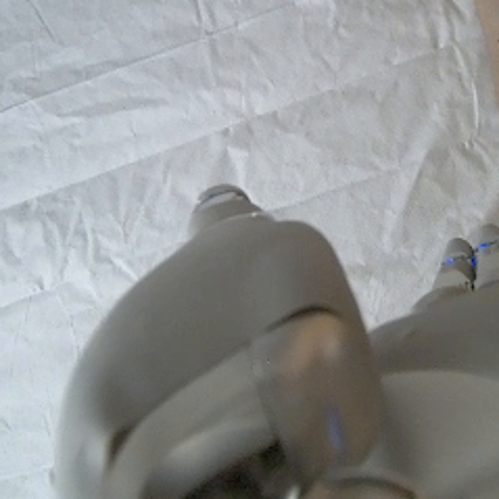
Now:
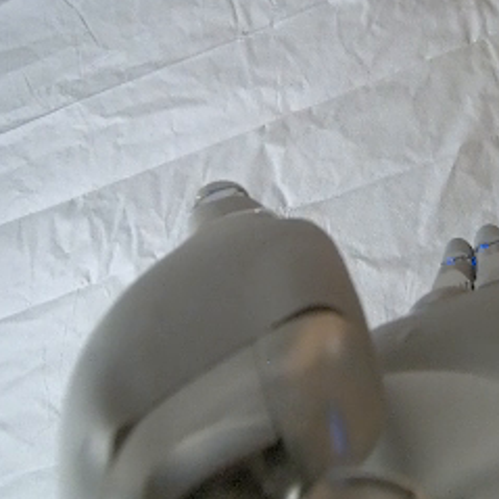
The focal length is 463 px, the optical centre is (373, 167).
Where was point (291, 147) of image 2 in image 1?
[255, 151]
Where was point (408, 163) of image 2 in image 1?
[373, 170]
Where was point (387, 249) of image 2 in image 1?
[351, 257]
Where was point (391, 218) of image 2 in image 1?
[356, 225]
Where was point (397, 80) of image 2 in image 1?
[364, 85]
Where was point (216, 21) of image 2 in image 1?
[178, 20]
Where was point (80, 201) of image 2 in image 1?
[33, 204]
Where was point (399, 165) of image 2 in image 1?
[365, 172]
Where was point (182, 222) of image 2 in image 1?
[141, 227]
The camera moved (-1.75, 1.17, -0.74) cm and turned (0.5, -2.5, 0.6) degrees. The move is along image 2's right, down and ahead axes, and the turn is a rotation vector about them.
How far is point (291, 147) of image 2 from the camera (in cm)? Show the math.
Same point in image 1: (255, 151)
Lens distortion: small
Without the rotation = (255, 151) rotated by (-0.5, 2.5, -0.6) degrees = (276, 156)
Parallax in x = 276 - 291 = -15 px
Pixels from centre = 276 - 373 = -97 px
Depth = (focal length * move right - pixels from centre * move ahead) / parallax = (463 * (-1.75) - (-97) * (-0.74)) / (-15) = (-810.25 - 71.78) / (-15) = -882.03 / (-15) = 58.8 cm
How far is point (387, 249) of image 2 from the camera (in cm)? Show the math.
Same point in image 1: (351, 257)
Lens distortion: small, but non-square pixels can throw off triangulation
Depth by eye: about 54.8 cm
